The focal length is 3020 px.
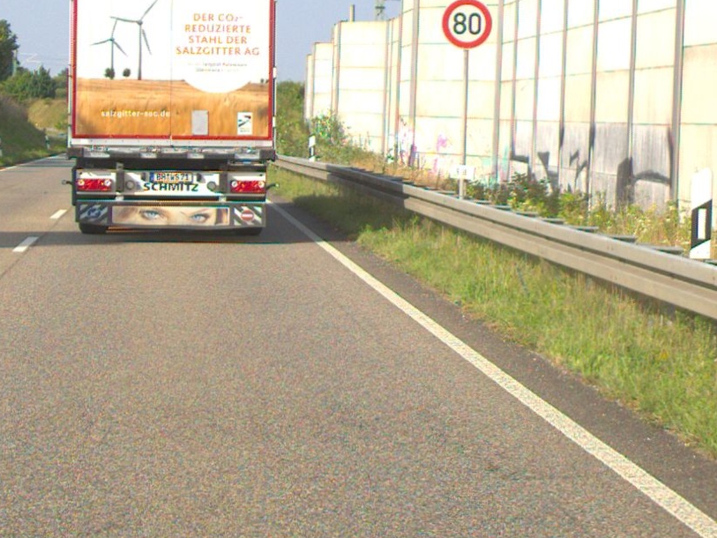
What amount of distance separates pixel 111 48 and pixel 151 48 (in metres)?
0.47

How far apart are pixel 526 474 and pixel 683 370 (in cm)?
451

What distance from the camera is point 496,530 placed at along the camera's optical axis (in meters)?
11.4

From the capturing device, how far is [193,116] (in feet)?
119

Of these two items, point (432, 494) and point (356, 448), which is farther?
point (356, 448)

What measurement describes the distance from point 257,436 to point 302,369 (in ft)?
13.5

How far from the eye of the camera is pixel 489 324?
22763mm

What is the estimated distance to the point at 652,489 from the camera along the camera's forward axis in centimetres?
1267

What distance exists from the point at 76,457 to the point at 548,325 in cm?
813

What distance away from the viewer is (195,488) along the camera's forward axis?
12.6 m

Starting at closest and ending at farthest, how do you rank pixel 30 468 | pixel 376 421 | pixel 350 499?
pixel 350 499 < pixel 30 468 < pixel 376 421

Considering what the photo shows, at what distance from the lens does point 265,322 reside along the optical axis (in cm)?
2262

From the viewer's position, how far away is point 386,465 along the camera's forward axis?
13527 millimetres

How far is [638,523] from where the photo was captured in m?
11.7

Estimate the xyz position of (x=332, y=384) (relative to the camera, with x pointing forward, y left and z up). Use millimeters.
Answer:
(17553, 151, -662)

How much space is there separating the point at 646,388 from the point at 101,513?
5484mm

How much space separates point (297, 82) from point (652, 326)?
15.2 m

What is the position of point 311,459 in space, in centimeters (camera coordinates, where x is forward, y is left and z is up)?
(1367, 21, -85)

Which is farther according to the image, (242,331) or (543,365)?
(242,331)

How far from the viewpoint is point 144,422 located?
50.2ft

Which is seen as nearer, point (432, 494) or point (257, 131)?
point (432, 494)

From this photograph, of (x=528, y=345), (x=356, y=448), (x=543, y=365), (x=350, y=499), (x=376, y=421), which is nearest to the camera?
(x=350, y=499)

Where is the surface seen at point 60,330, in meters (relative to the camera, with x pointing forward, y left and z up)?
(21.62, 2.14, -0.44)
